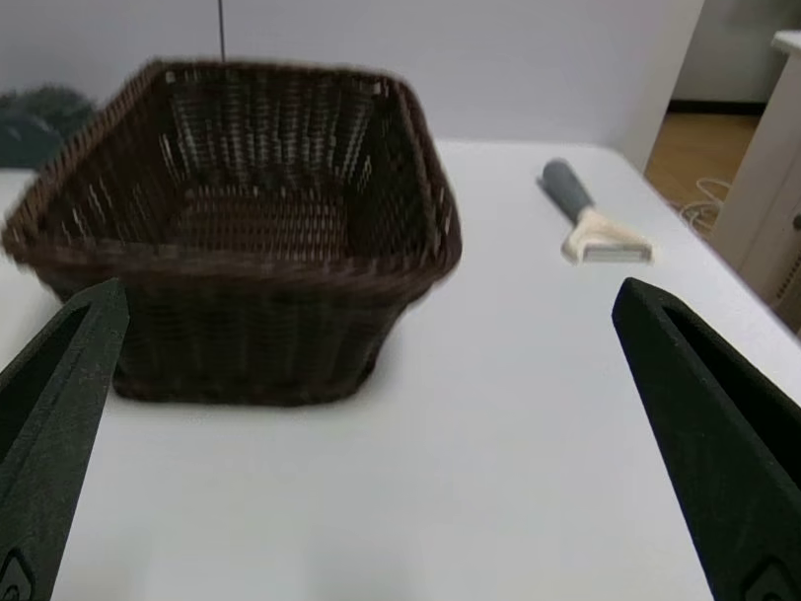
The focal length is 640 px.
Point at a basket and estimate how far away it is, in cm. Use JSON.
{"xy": [244, 190], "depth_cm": 53.3}
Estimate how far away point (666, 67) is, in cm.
62.7
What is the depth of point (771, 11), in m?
2.749
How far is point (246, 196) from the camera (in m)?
0.526
